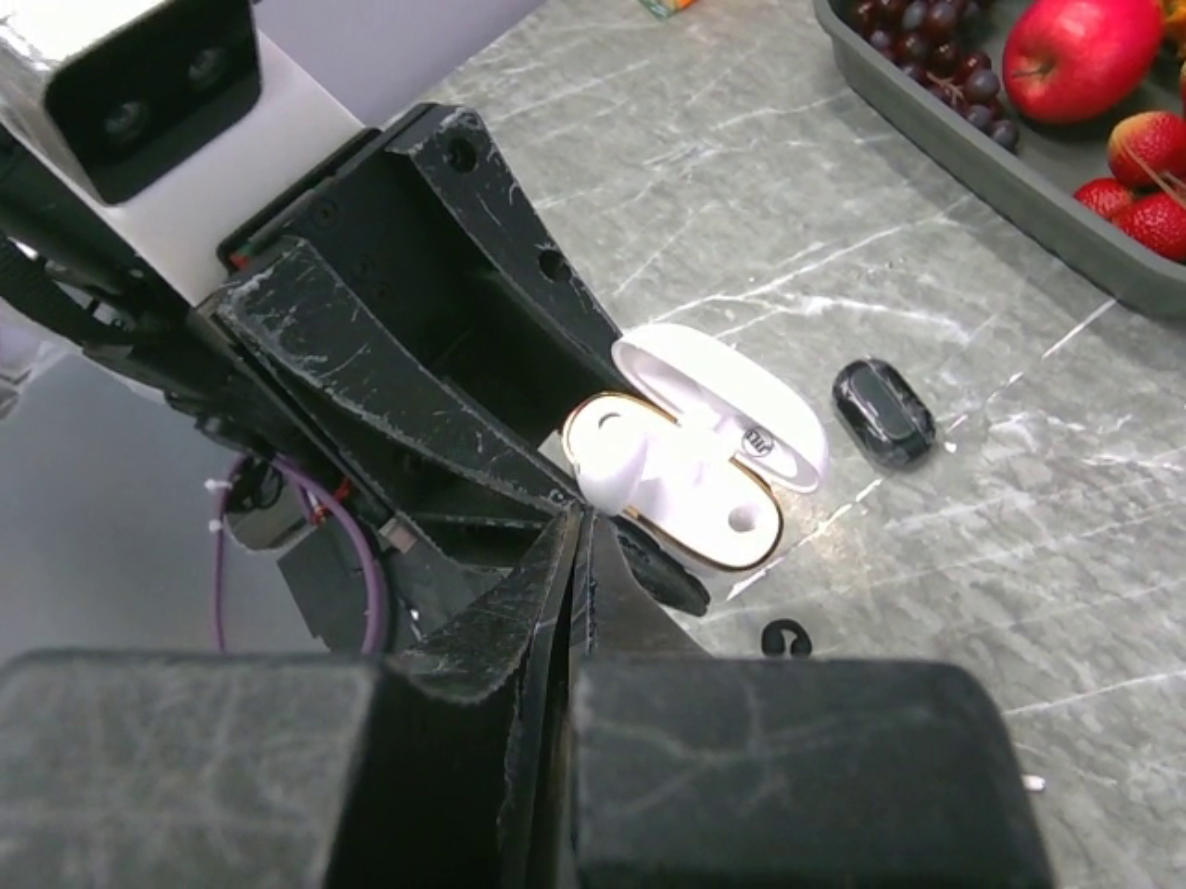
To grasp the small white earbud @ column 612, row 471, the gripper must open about 1.3 cm.
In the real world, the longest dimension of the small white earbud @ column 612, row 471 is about 1.9 cm.
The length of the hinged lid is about 5.1 cm.
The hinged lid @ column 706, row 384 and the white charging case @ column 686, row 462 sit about 1.8 cm from each other.
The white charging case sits 15.9 cm from the camera.
